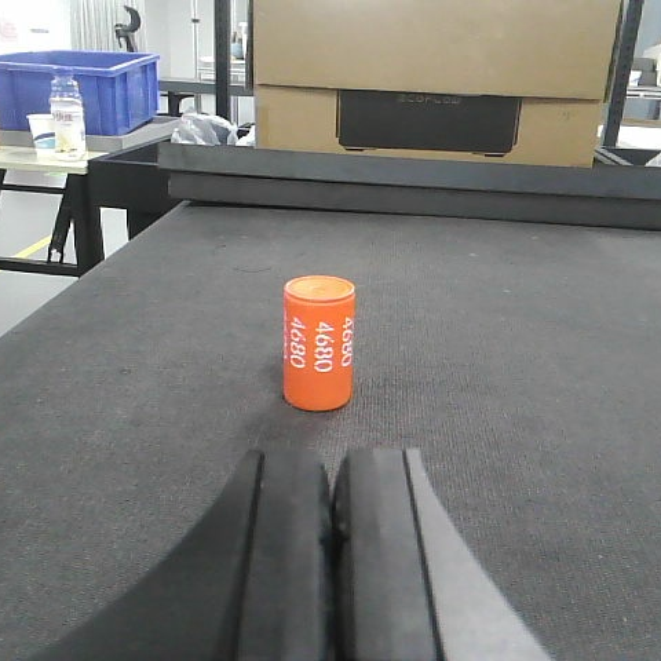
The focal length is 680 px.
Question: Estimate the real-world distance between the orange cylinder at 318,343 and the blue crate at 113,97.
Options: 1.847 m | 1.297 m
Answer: 1.297 m

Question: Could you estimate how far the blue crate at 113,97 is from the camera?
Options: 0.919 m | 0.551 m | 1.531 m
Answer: 1.531 m

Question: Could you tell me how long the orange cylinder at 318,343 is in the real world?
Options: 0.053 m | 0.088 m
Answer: 0.088 m

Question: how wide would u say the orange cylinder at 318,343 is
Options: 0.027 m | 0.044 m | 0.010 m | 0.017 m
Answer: 0.044 m

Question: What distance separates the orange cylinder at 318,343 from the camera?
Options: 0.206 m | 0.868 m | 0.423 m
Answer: 0.423 m

